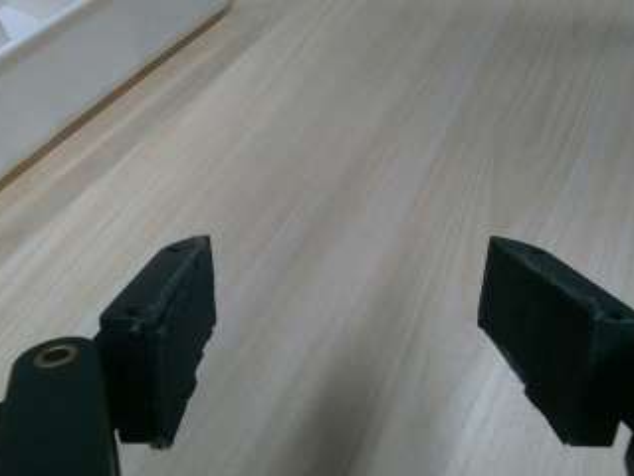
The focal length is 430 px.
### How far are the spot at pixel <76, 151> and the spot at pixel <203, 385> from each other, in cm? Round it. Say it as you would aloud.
Twelve centimetres

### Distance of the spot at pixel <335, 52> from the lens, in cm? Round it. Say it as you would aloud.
Twenty-three centimetres

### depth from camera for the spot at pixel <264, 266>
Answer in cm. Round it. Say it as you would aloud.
Seventeen centimetres

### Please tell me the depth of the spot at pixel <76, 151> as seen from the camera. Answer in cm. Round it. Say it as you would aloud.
Nineteen centimetres

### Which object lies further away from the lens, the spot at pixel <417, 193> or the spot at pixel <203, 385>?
The spot at pixel <417, 193>

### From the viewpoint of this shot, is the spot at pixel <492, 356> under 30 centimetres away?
Yes

